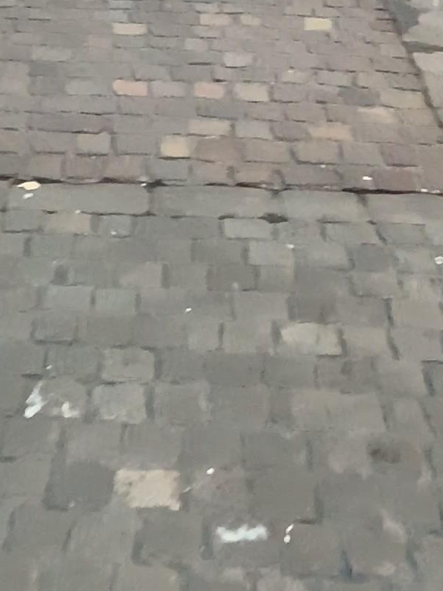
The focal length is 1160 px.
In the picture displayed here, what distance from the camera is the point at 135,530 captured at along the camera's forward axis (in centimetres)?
178

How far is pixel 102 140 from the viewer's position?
288 cm

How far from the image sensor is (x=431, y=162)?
2.90 metres

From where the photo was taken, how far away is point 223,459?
76.0 inches

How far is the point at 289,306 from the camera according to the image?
7.62 ft

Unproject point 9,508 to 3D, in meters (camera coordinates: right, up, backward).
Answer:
(-0.32, -0.32, -1.80)

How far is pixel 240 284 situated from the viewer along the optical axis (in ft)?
7.81

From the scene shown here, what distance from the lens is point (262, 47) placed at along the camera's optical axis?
346 centimetres

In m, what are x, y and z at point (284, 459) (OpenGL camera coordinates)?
(0.10, -0.26, -1.94)

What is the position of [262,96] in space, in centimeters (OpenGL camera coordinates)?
(11, 54, -317)

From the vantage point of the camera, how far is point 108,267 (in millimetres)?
2398

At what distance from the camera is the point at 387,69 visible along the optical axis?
3.38 metres
